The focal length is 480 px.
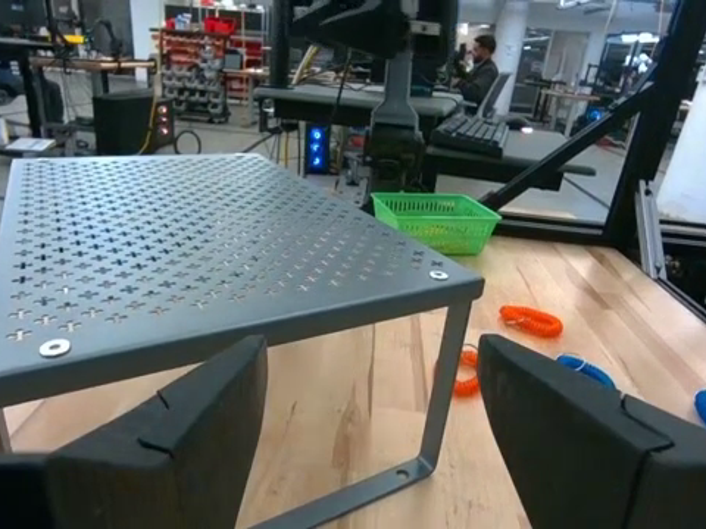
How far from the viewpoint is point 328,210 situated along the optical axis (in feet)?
1.032

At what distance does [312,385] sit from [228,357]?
11.32 inches

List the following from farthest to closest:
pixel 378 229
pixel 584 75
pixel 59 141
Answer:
pixel 59 141, pixel 584 75, pixel 378 229

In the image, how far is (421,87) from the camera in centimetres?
117.4

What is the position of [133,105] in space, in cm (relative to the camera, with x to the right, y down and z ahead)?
(-204.6, -148.4, 433.4)

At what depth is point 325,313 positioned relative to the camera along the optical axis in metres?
0.202

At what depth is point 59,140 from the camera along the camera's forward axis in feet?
14.684

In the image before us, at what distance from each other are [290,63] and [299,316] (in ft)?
3.734

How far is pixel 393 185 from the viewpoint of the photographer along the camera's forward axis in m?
0.739

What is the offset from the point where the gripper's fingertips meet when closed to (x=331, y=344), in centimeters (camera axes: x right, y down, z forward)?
(-2.4, 5.1, 31.0)

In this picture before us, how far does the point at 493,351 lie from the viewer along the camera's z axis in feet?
0.328

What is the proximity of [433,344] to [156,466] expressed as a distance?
40.0 centimetres

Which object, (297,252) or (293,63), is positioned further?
(293,63)

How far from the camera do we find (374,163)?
0.725 metres

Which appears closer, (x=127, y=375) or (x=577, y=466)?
(x=577, y=466)

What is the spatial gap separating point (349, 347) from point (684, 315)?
15.84 inches

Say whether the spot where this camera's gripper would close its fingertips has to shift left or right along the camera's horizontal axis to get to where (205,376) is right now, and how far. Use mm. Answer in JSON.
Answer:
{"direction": "left", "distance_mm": 30}

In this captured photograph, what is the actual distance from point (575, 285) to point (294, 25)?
444 millimetres

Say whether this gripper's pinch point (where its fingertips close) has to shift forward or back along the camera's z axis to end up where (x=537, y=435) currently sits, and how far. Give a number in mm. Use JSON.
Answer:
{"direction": "back", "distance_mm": 26}

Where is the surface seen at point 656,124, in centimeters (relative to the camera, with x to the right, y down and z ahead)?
(41.7, -19.3, 67.1)

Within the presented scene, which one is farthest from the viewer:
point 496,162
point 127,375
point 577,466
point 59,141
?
point 59,141

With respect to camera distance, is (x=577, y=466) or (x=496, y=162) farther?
(x=496, y=162)

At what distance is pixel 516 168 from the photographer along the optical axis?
1.037 metres

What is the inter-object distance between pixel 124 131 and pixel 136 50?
3.528 ft

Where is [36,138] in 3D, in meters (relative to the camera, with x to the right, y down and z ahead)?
(-3.000, -1.191, 4.352)

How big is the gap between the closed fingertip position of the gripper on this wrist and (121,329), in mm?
108

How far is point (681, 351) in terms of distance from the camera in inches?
18.70
